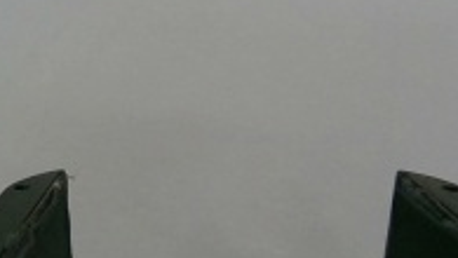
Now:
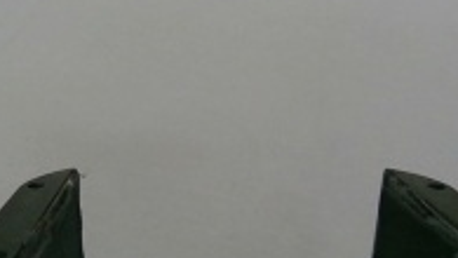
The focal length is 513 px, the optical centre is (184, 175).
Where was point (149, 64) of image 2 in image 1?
[207, 64]
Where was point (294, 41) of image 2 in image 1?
[361, 47]
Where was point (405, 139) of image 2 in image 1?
out of view
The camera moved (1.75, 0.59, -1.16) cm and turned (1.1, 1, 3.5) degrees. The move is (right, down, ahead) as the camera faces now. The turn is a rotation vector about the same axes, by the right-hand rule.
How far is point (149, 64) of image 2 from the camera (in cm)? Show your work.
Same point in image 1: (207, 64)
Lens distortion: small
Without the rotation = (207, 64) rotated by (-1.1, -1, -3.5) degrees = (191, 73)
Parallax in x = 191 - 149 = 42 px
Pixels from centre = 191 - 184 = 7 px
Depth = (focal length * move right - pixels from centre * move ahead) / parallax = (513 * 1.75 - 7 * (-1.16)) / 42 = (897.75 - (-8.12)) / 42 = 905.87 / 42 = 21.6 cm
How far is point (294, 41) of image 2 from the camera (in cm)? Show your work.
Same point in image 1: (361, 47)
Lens distortion: small
Without the rotation = (361, 47) rotated by (-1.1, -1, -3.5) degrees = (342, 48)
Parallax in x = 342 - 294 = 48 px
Pixels from centre = 342 - 184 = 158 px
Depth = (focal length * move right - pixels from centre * move ahead) / parallax = (513 * 1.75 - 158 * (-1.16)) / 48 = (897.75 - (-183.28)) / 48 = 1081.03 / 48 = 22.5 cm
